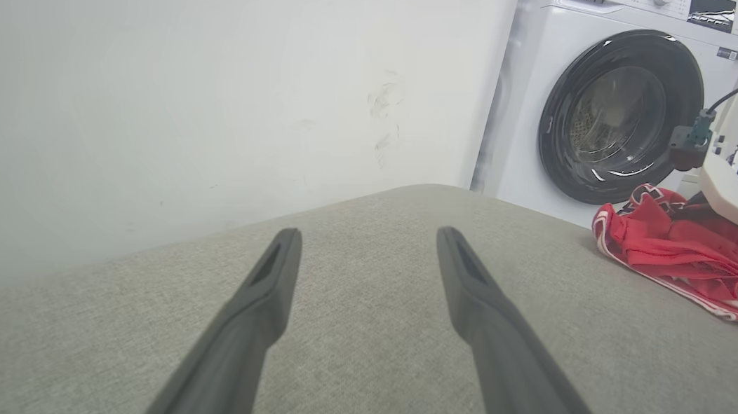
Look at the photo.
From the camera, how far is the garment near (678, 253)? About 31.0 cm
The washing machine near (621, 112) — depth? About 99.1 cm
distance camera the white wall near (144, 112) About 40.9 cm
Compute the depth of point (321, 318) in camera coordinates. About 21.1 cm
